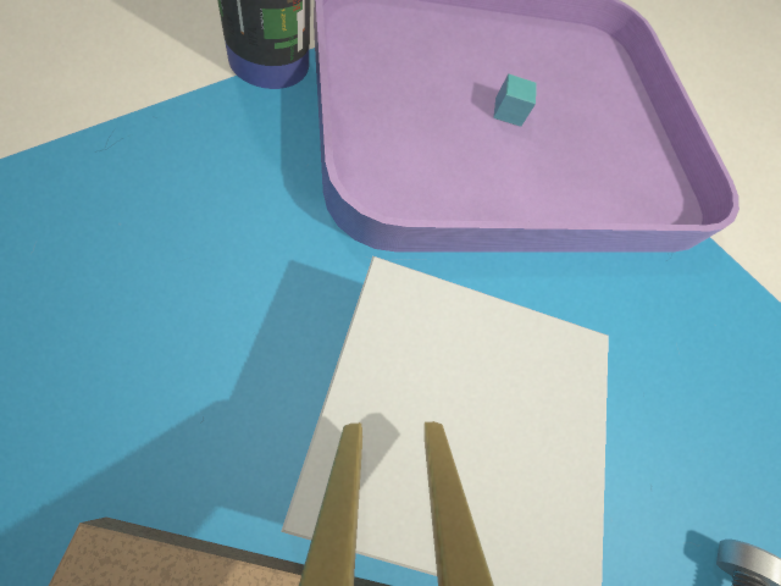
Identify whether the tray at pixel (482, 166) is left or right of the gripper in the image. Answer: right
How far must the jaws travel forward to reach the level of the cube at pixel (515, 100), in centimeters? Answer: 18.0 centimeters
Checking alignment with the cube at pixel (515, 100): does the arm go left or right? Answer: right
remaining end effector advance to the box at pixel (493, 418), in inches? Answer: 0.6 inches
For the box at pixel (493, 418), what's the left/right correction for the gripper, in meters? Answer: 0.036 meters right
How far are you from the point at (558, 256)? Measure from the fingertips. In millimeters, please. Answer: 152 millimeters
